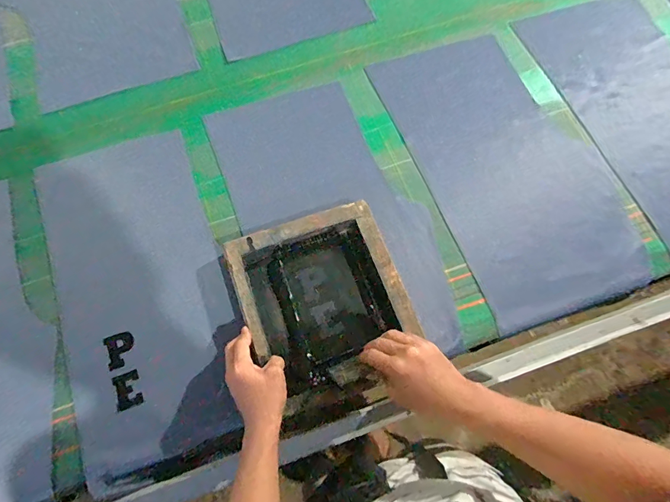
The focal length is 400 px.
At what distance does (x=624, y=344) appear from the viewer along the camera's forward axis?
1.742 meters

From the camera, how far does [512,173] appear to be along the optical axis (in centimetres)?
76.4

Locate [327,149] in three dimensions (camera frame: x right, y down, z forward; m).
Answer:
(-0.017, -0.191, 0.752)

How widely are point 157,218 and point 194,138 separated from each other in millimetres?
170

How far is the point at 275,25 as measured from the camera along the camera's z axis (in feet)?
3.000

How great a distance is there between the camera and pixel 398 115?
769 mm

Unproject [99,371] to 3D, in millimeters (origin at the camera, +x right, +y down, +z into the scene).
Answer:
(-368, 188, 589)

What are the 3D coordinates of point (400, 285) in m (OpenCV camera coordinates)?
(0.099, 0.054, 0.636)

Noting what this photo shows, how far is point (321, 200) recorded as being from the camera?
72.3 centimetres

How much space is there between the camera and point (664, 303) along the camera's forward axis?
0.721m

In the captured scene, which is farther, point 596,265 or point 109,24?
point 109,24

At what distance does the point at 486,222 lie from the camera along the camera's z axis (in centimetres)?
73.1

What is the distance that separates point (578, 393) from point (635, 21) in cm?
129.1

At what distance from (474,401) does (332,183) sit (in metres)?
0.425

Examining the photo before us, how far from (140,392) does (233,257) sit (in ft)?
0.827

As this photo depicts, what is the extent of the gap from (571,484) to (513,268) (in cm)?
35.9

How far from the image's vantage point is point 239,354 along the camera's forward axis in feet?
1.782

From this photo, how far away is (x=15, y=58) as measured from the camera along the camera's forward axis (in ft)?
2.630

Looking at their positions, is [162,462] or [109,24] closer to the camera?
[162,462]

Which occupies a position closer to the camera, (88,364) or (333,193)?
(88,364)

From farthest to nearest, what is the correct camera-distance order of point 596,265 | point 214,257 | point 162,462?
point 596,265 > point 214,257 > point 162,462

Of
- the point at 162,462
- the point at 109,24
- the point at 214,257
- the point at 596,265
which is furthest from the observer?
the point at 109,24

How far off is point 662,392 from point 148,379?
6.533ft
